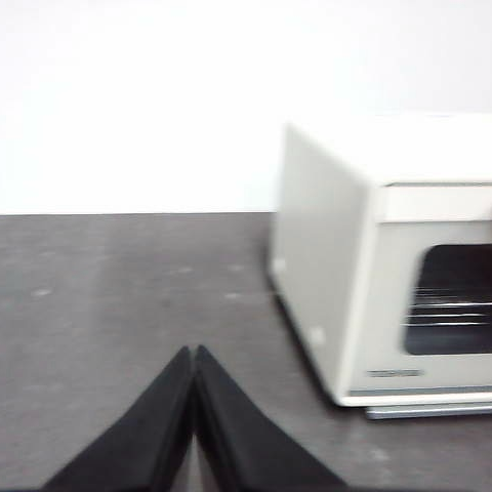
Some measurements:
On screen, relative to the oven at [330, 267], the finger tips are lower.
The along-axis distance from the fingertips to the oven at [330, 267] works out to 21 cm.
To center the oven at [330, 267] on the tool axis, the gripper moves 10 cm right and 6 cm down.
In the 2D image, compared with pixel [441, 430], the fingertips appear higher.
